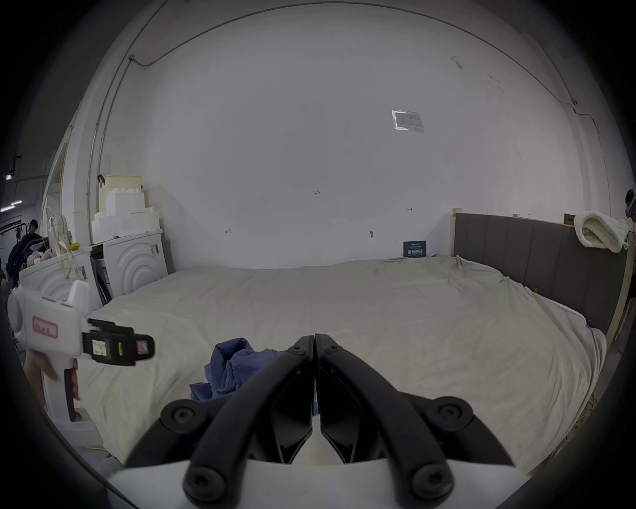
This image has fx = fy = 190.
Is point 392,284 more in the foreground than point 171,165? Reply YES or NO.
YES
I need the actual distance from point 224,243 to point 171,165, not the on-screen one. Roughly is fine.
0.88 m
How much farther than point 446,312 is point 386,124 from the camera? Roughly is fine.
0.52 m
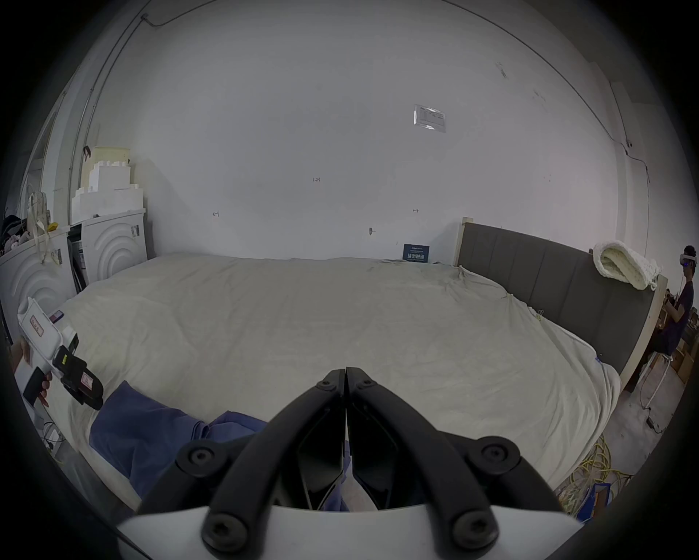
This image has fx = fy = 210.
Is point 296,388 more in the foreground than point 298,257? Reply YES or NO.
YES
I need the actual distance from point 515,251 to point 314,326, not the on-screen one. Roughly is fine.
0.88 m
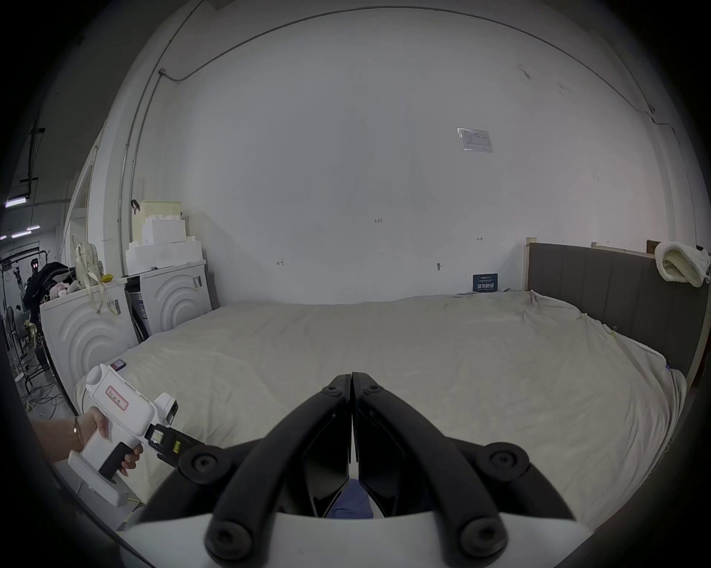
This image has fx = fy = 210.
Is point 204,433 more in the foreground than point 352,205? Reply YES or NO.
YES
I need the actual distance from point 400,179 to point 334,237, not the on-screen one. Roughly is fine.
0.52 m
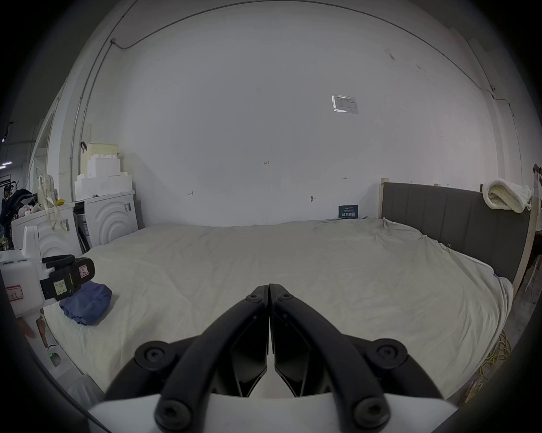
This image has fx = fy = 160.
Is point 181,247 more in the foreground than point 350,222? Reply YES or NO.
YES
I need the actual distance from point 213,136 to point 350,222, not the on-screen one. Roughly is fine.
1.24 m
